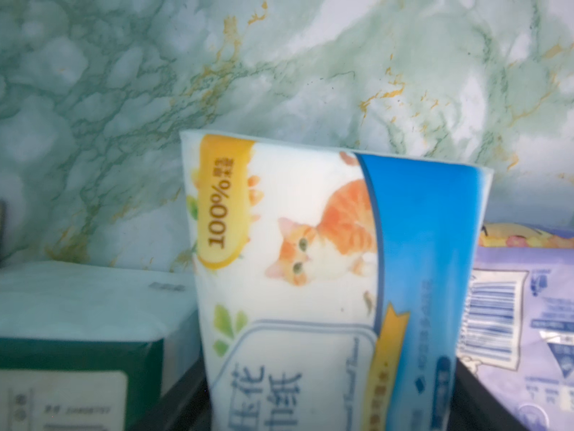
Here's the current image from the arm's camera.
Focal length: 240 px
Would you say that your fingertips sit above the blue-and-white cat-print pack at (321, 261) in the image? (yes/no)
No.
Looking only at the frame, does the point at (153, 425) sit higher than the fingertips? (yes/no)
No.
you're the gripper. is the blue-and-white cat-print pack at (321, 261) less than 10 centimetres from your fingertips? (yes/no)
Yes.
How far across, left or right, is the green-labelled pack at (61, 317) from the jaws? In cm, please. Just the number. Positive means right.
-9.1
